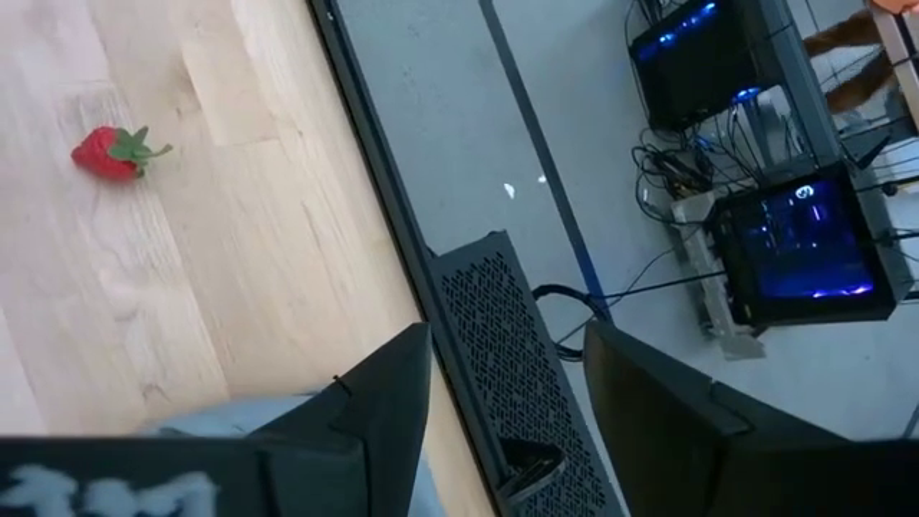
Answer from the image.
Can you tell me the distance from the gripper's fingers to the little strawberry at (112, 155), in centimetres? 30 centimetres
